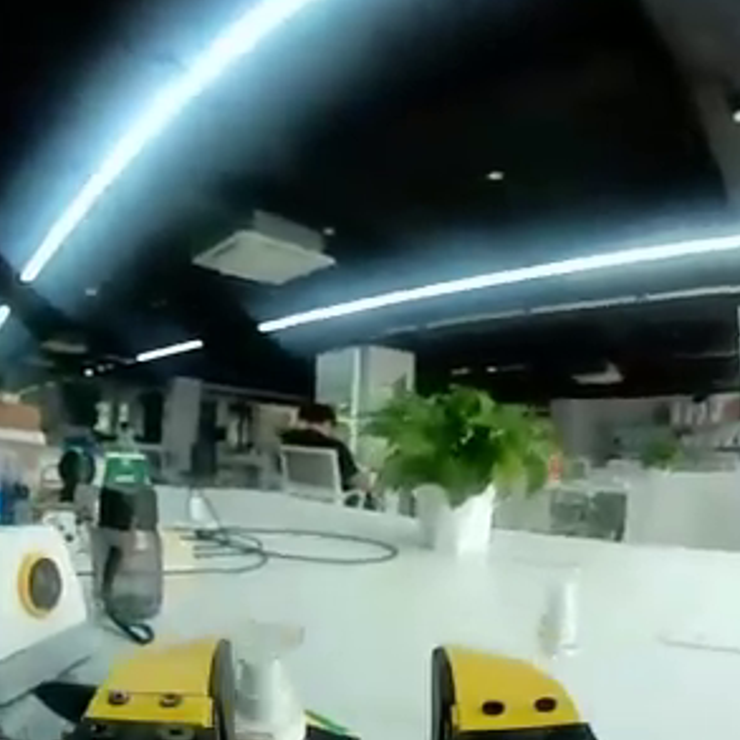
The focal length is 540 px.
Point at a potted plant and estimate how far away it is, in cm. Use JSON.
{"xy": [463, 445], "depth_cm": 92.0}
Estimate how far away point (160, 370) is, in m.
5.80
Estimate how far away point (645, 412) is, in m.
4.87
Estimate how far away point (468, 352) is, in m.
5.54
